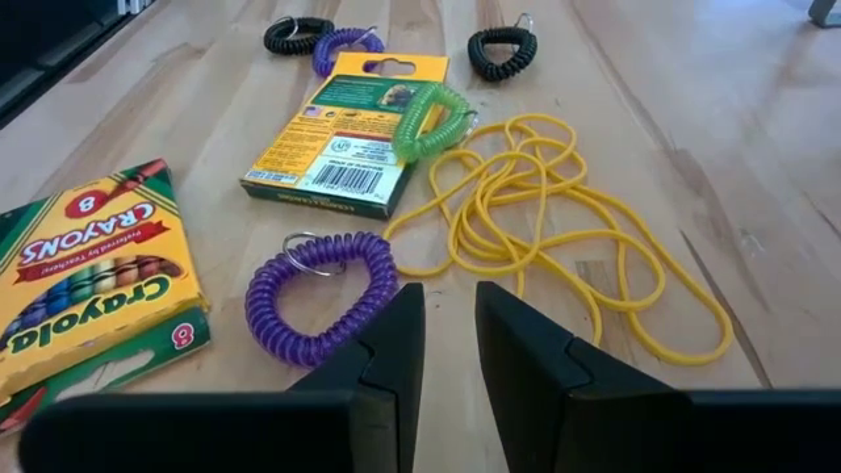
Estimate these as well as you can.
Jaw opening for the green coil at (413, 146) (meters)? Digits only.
0.029

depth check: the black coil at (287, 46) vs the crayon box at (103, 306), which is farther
black coil

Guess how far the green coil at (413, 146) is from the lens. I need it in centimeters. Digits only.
19.1

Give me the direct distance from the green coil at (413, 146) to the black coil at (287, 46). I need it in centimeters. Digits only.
16.4

